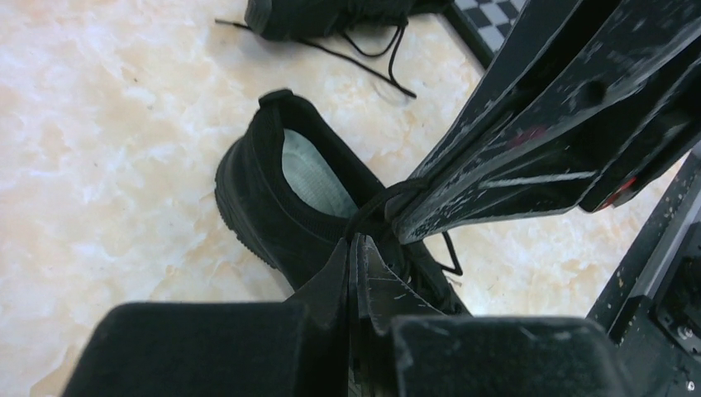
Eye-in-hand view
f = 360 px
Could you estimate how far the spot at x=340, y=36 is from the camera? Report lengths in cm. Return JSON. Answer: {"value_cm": 40.1}
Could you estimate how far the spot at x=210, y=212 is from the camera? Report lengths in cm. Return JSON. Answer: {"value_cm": 28.2}
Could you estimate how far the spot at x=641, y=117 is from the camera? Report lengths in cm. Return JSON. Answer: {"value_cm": 11.5}
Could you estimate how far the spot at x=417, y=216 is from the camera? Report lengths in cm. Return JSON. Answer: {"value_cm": 13.6}
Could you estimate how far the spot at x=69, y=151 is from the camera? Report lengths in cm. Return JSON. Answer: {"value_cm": 26.5}
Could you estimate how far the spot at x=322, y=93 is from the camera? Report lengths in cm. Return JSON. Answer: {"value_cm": 36.4}
